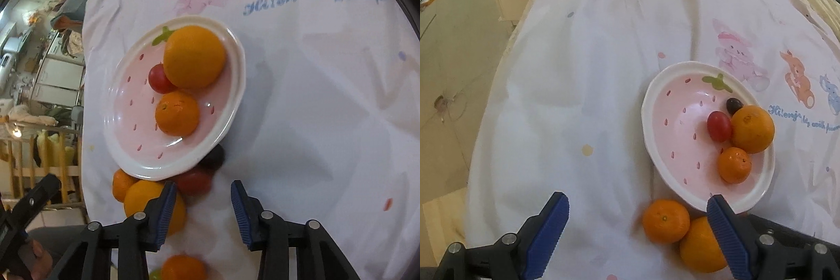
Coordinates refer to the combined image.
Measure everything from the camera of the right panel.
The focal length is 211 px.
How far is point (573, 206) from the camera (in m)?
0.17
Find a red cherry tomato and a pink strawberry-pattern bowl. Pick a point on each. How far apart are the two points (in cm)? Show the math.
Red cherry tomato: pixel (719, 125), depth: about 24.0 cm
Pink strawberry-pattern bowl: pixel (653, 99), depth: about 23.2 cm
Difference in the image plane: about 8.5 cm
Depth difference = 24.0 - 23.2 = 0.8 cm
Distance = sqrt(difference in the image plane^2 + depth difference^2) = sqrt(8.5^2 + 0.8^2) = 8.5 cm
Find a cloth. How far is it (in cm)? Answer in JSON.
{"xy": [585, 75], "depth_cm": 21.2}
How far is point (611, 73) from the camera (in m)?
0.23
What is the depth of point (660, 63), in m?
0.27
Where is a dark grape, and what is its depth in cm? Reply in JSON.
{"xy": [732, 105], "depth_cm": 27.1}
